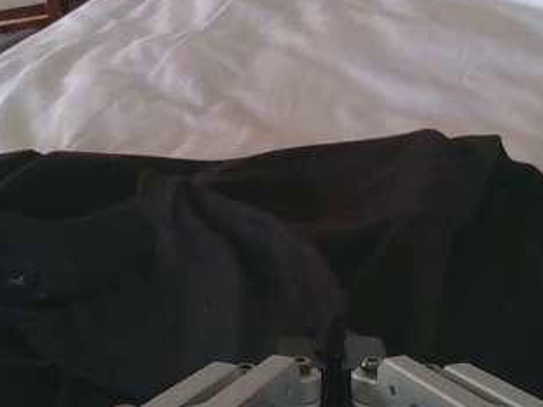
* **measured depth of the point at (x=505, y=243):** 0.322 m.
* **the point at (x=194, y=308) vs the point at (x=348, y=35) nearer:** The point at (x=194, y=308).
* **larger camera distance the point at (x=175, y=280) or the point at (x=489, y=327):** The point at (x=175, y=280).
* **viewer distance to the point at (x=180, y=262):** 0.323 m.
